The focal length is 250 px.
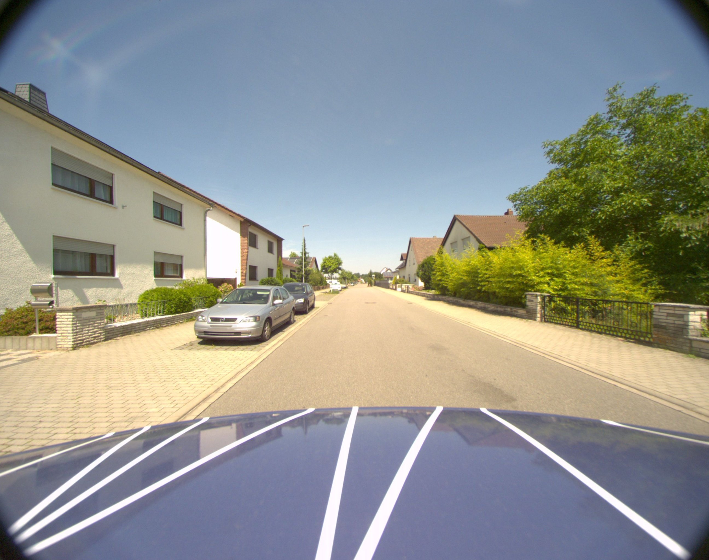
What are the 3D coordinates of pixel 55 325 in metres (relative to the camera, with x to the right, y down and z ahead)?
(-7.65, 1.08, 6.34)

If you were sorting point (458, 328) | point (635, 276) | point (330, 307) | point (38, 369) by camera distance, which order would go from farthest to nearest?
1. point (330, 307)
2. point (635, 276)
3. point (458, 328)
4. point (38, 369)

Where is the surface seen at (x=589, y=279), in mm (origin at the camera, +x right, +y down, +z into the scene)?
(8005, -109, 8533)

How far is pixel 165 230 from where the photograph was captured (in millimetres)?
12237

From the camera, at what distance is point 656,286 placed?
9.95 metres

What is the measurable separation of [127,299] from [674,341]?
16.5m

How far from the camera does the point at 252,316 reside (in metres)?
6.23

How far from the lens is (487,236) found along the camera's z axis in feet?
72.3

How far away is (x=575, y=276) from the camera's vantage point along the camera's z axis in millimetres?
8622

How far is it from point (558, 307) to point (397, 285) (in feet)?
98.3

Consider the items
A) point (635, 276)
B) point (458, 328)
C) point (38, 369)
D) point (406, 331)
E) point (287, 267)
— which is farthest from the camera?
point (287, 267)

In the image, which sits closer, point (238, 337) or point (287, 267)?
point (238, 337)

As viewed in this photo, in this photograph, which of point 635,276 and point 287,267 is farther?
point 287,267

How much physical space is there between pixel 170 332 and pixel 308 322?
4726 mm

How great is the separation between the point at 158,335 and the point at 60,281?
3.70m

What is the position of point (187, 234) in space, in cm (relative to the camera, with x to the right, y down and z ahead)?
(-935, -268, 1385)

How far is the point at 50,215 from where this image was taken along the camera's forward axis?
7694 millimetres

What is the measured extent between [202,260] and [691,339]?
62.1 ft

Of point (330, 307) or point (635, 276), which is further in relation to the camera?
point (330, 307)

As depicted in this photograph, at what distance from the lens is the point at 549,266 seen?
901 centimetres

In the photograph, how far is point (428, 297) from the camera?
2180cm

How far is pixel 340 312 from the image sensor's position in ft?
44.1

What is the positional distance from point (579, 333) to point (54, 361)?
1297 centimetres
